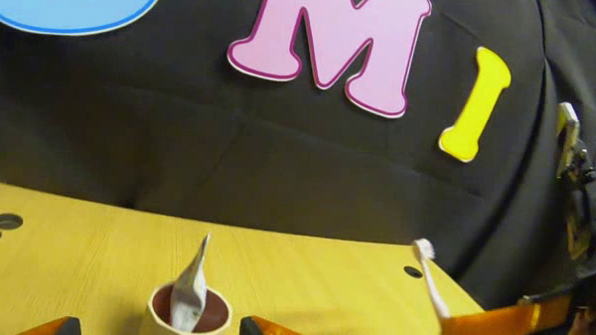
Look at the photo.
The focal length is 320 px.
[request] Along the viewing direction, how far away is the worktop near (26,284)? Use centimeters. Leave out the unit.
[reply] 24.1
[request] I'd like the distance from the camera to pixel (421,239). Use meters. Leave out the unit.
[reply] 0.841
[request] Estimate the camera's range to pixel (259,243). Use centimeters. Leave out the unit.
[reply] 57.7
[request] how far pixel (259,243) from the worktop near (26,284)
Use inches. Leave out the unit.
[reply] 16.0
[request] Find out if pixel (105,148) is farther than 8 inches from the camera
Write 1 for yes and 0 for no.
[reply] 1
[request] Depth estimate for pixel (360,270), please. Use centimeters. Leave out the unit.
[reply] 60.8
